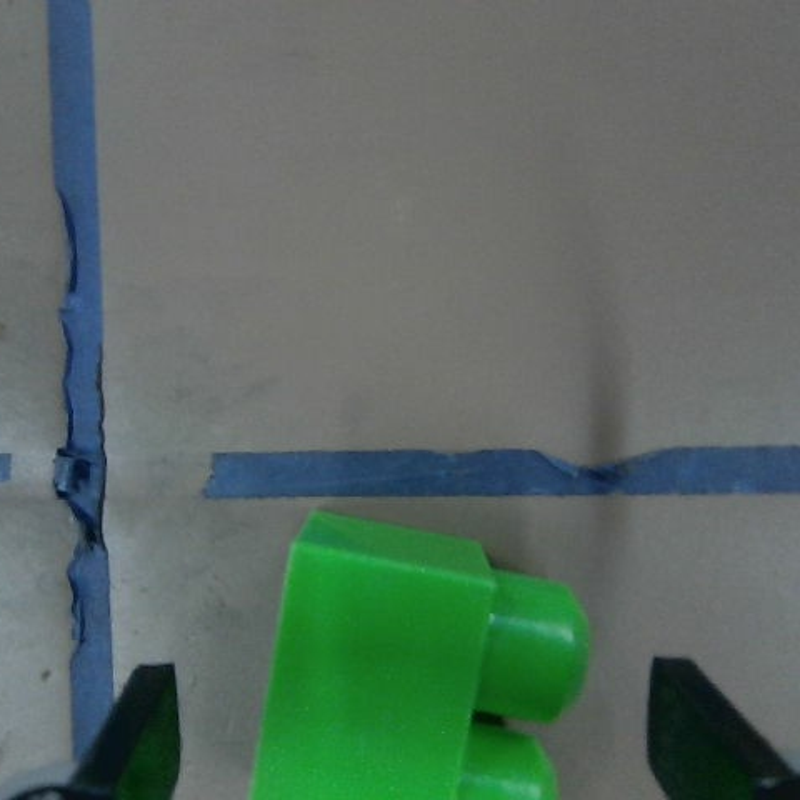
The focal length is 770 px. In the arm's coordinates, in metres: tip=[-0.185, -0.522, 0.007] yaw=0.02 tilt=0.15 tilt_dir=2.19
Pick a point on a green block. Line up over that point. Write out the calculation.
Green block: pixel (405, 637)
Where the gripper would land: (410, 684)
Offset right in the image ≈ -0.001 m
Offset up in the image ≈ 0.015 m
Image right, in the arm's axes = (cos(yaw), sin(yaw)) = (cos(0.02), sin(0.02)) = (1.000, 0.020)
Image up, in the arm's axes = (-sin(yaw), cos(yaw)) = (-0.020, 1.000)
Move = offset right × image right + offset up × image up = -0.001 × (1.000, 0.020) + 0.015 × (-0.020, 1.000) = (-0.001, 0.015) m
Target = tip + move = (-0.185, -0.522) + (-0.001, 0.015) = (-0.186, -0.507) m
Distance to move = √((-0.001)² + 0.015²) = 0.015 m
Lined up already (within 0.02 m)? 0.015 < 0.02, so yes
